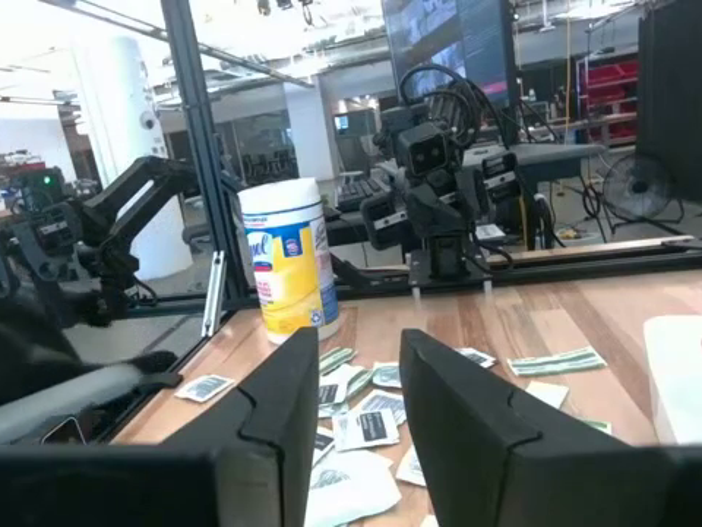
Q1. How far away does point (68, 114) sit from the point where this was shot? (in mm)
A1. Looks like 4353 millimeters.

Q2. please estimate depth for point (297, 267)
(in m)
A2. Its depth is about 0.577 meters.

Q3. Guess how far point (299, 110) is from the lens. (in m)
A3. 5.106 meters or so.

